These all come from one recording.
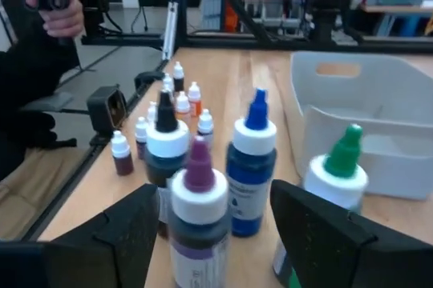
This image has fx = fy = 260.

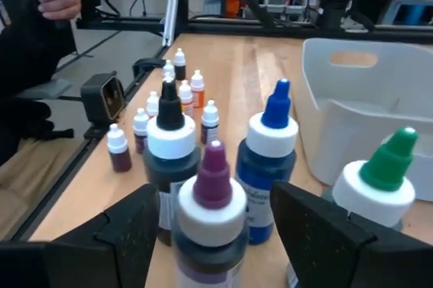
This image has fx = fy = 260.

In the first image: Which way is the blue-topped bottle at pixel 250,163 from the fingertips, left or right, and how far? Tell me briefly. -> Close to 1 inch right.
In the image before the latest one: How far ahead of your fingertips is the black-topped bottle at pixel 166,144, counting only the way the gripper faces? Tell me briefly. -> About 2 inches.
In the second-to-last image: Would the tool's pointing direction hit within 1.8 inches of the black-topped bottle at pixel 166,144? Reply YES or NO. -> YES
